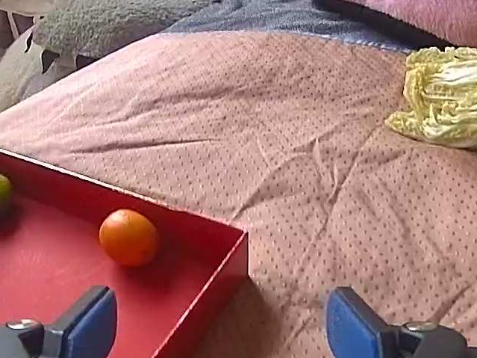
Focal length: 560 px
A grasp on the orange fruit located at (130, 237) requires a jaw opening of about 1.4 inches.
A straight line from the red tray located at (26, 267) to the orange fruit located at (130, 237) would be 3.0 inches long.
